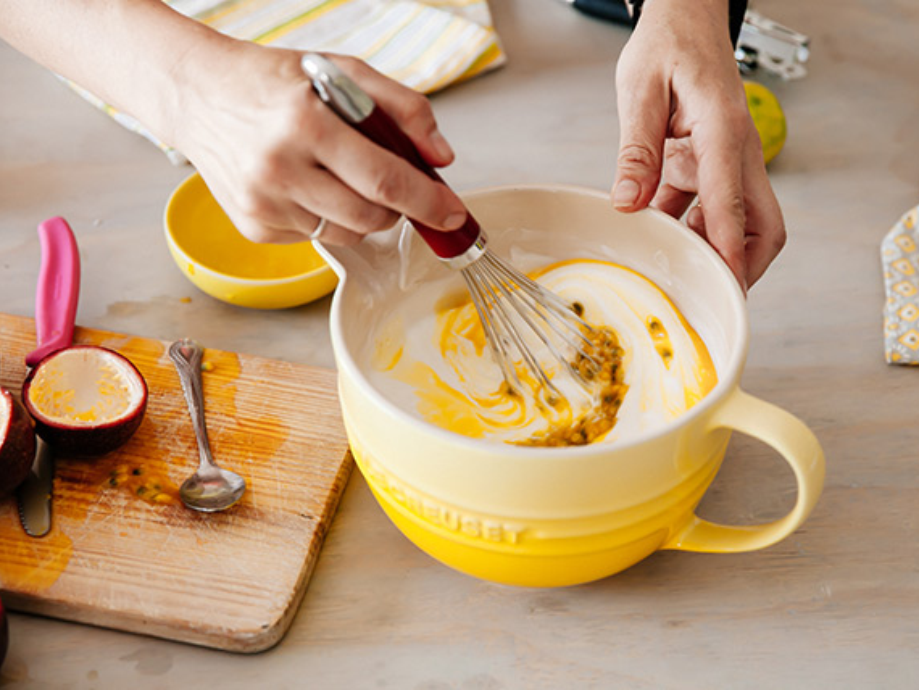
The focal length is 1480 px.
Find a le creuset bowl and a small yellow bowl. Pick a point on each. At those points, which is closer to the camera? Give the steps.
Le creuset bowl: pixel (561, 482), depth: about 63.5 cm
Small yellow bowl: pixel (239, 257), depth: about 92.4 cm
Compare the depths: 63.5 < 92.4
Closer to the camera: le creuset bowl
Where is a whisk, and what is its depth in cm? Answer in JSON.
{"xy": [473, 257], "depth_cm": 70.2}
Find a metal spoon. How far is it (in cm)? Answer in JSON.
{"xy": [208, 473], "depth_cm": 76.4}
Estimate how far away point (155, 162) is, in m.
1.010
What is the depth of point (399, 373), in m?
0.733
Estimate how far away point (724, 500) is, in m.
0.778
